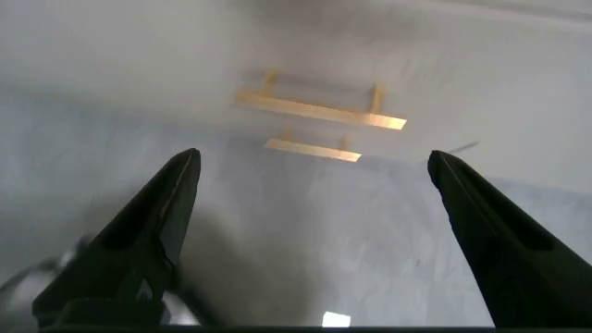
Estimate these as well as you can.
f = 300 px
pixel [250, 293]/pixel [503, 166] farther from lens: pixel [250, 293]
pixel [353, 178] z distance from camera: 0.66m
depth to pixel [144, 154]: 0.69m
distance camera to pixel [389, 179]: 0.66m
camera range to pixel [33, 222]: 0.69m
Euclidean distance pixel [250, 293] to pixel [33, 222]: 0.52m
